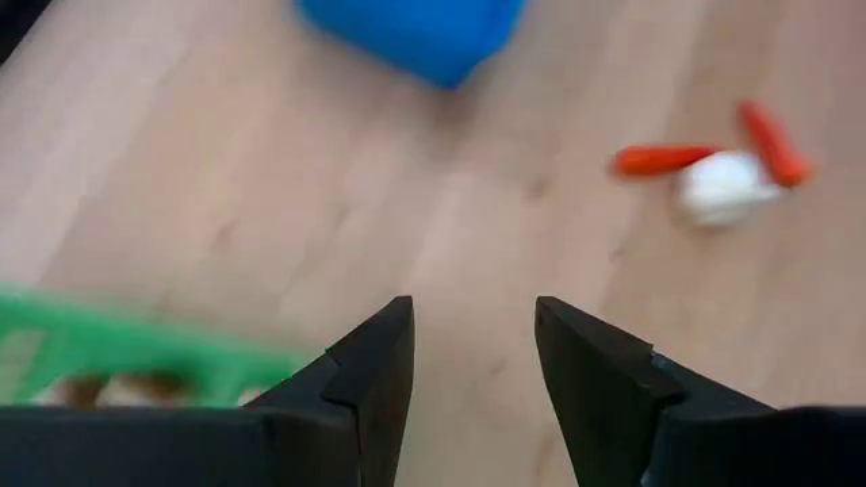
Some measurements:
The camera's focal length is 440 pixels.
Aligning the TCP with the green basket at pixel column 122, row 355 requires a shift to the left.
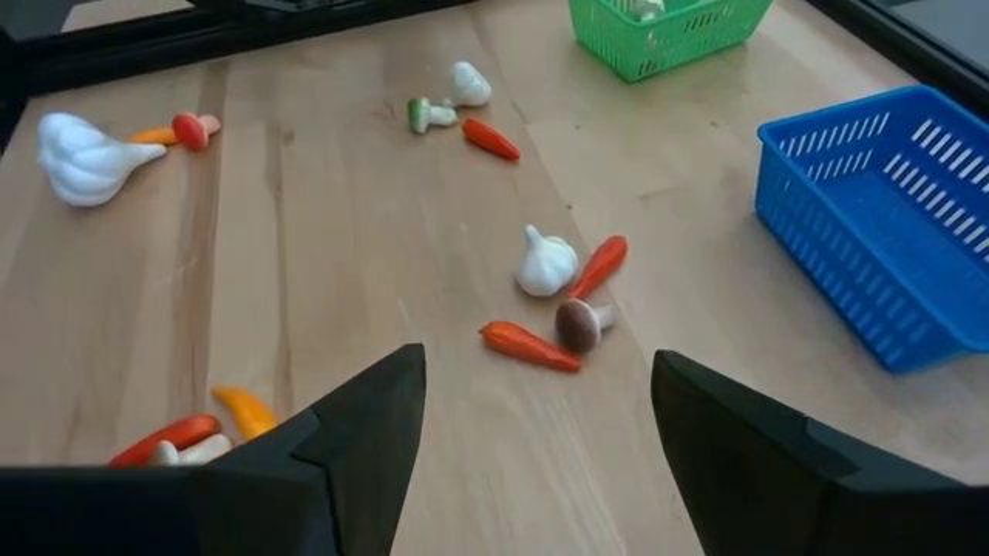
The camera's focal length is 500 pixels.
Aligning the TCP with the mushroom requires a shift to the right.
